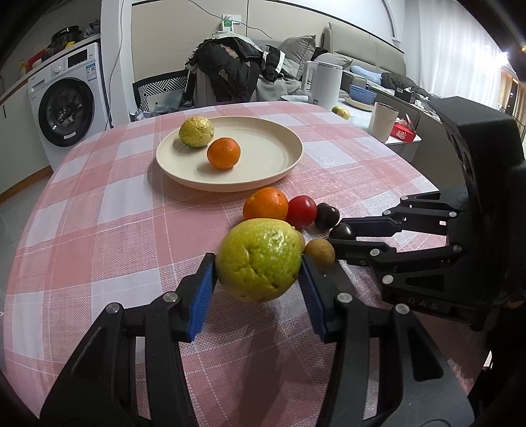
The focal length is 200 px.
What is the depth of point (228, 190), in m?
0.200
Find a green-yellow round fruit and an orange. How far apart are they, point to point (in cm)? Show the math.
Green-yellow round fruit: at (258, 258), depth: about 9.8 cm
Orange: at (267, 202), depth: about 16.5 cm
Offset in the image plane: about 3.0 cm
Depth offset = 16.5 - 9.8 = 6.7 cm
Total distance = sqrt(offset in the image plane^2 + depth offset^2) = sqrt(3.0^2 + 6.7^2) = 7.3 cm
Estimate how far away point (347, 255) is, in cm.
14.3
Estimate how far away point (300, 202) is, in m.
0.177
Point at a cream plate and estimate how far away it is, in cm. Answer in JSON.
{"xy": [271, 148], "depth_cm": 29.5}
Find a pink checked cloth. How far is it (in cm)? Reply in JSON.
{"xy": [112, 230], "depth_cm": 17.2}
